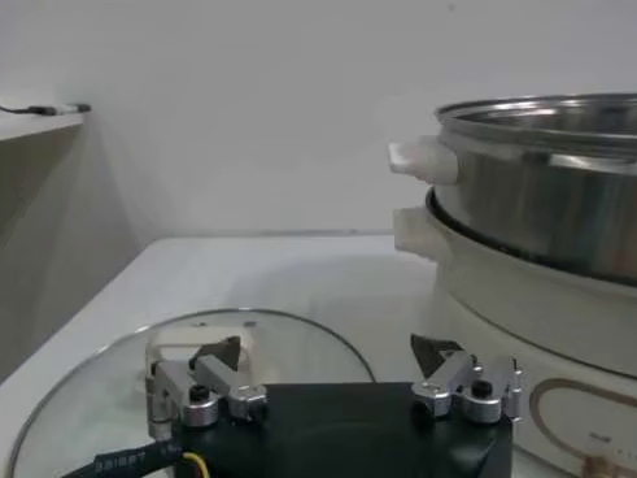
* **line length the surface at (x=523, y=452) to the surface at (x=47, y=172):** 75.4 centimeters
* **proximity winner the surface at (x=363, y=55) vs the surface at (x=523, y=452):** the surface at (x=523, y=452)
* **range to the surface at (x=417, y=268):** 58.0 centimeters
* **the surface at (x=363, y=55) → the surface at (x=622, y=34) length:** 34.2 centimeters
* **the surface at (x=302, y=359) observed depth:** 40.1 centimeters
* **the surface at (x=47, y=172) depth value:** 68.7 centimeters
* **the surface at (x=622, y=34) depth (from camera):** 57.8 centimeters
